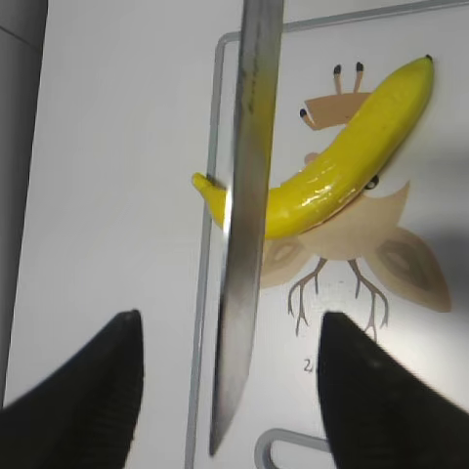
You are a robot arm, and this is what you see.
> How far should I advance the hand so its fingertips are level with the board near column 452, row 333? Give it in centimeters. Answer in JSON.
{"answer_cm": 15.0}
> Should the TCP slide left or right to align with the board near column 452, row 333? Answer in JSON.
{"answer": "right"}
